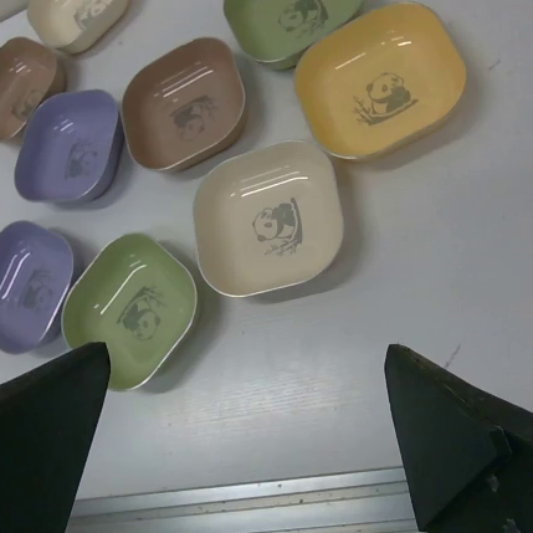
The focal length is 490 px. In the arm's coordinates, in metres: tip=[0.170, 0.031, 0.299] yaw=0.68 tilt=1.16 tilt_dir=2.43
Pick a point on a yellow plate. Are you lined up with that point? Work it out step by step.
Yellow plate: at (380, 81)
Where the gripper would land if lowered straight down: (391, 400)
Gap right in the picture ≈ 0.010 m (as if seen from straight overhead; perspective puts the point's pixel left of the landing spot)
Gap up in the picture ≈ 0.305 m
Picture right, in the arm's axes = (cos(yaw), sin(yaw)) = (cos(0.68), sin(0.68)) = (0.778, 0.629)
Picture up, in the arm's axes = (-sin(yaw), cos(yaw)) = (-0.629, 0.778)
Move = gap right × picture right + gap up × picture up = 0.010 × (0.778, 0.629) + 0.305 × (-0.629, 0.778) = (-0.184, 0.244) m
Goal = tip + move = (0.170, 0.031) + (-0.184, 0.244) = (-0.014, 0.275) m
Length of the move = √((-0.184)² + 0.244²) = 0.306 m
Lined up (within 0.02 m)? 0.306 ≥ 0.02, so no
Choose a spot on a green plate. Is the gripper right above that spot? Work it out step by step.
Green plate: at (132, 301)
Where the gripper would land if lowered straight down: (391, 400)
Gap right in the picture ≈ -0.264 m
Gap up in the picture ≈ 0.106 m
Picture right, in the arm's axes = (cos(yaw), sin(yaw)) = (cos(0.68), sin(0.68)) = (0.778, 0.629)
Picture up, in the arm's axes = (-sin(yaw), cos(yaw)) = (-0.629, 0.778)
Move = gap right × picture right + gap up × picture up = -0.264 × (0.778, 0.629) + 0.106 × (-0.629, 0.778) = (-0.272, -0.084) m
Goal = tip + move = (0.170, 0.031) + (-0.272, -0.084) = (-0.102, -0.053) m
Length of the move = √((-0.272)² + (-0.084)²) = 0.285 m
Lined up (within 0.02 m)? 0.285 ≥ 0.02, so no
